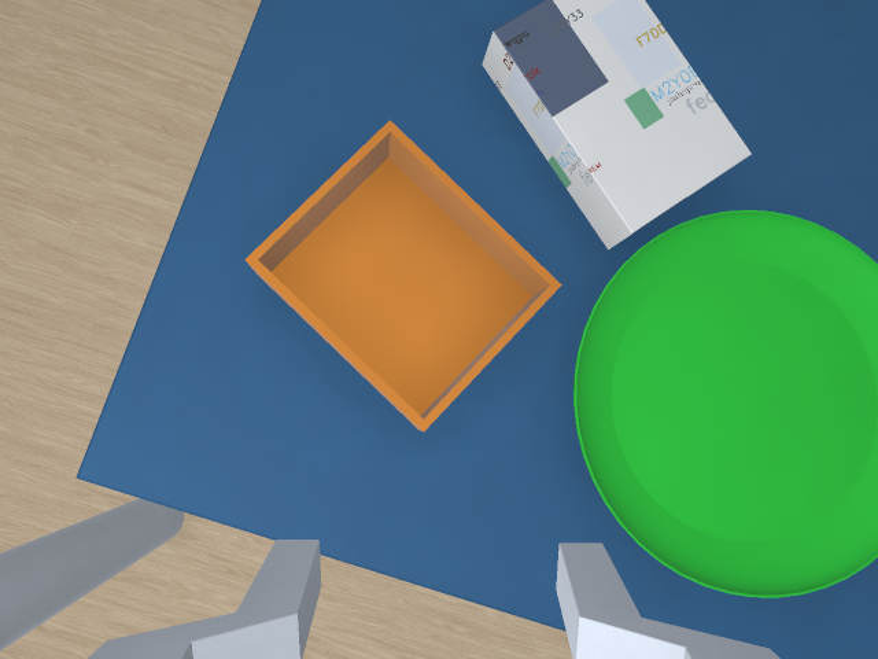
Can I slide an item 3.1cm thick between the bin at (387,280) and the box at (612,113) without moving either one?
Yes
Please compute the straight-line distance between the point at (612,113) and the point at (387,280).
18.6cm
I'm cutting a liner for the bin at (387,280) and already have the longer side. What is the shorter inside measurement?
11.5cm
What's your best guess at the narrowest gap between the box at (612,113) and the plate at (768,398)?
1.1cm
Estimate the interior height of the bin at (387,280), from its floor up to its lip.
4.6cm
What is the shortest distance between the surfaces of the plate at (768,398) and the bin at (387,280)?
3.1cm
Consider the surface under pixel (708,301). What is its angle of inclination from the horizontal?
0°
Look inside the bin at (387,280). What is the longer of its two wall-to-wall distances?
13.9cm
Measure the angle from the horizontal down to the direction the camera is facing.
82°
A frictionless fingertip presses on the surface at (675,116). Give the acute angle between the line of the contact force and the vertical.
0°
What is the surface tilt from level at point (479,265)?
0°
